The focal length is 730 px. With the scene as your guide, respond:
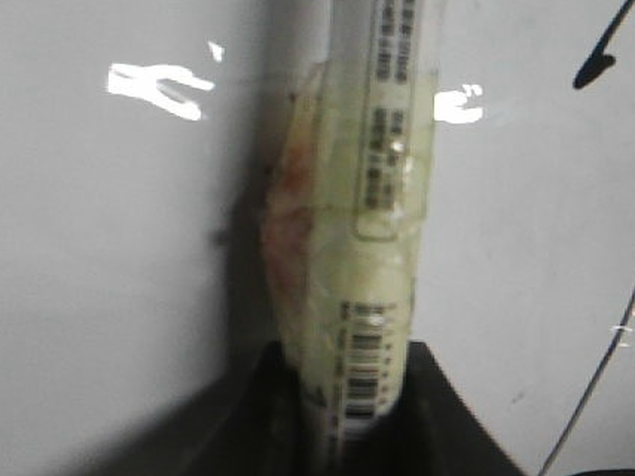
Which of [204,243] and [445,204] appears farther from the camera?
[445,204]

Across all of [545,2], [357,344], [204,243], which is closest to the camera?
[357,344]

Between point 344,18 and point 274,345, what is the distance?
0.05 m

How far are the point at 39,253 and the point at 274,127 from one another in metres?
0.04

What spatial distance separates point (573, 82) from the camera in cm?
14.6

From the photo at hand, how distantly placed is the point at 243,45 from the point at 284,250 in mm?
31

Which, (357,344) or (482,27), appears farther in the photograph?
(482,27)

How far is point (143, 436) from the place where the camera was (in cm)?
12.1

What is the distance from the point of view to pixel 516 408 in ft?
0.54

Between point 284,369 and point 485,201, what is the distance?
0.06 meters

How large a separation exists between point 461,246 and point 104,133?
7.3cm

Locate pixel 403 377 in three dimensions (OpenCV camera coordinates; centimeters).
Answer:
(1.2, 1.8, 9.9)

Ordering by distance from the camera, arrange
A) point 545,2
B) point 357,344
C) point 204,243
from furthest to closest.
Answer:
point 545,2 → point 204,243 → point 357,344

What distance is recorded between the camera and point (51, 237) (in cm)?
10.6

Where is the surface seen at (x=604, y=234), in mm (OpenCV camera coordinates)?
(65, -1, 164)

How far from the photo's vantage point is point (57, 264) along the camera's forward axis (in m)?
0.11

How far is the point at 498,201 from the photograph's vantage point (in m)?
0.15

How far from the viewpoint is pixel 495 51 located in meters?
0.14

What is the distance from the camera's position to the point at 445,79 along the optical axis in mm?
131

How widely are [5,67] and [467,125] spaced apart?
0.08 m

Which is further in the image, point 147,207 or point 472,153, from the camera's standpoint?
point 472,153

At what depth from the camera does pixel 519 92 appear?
14.0cm

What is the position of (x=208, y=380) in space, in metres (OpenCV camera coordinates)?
(-0.018, 0.023, 0.123)
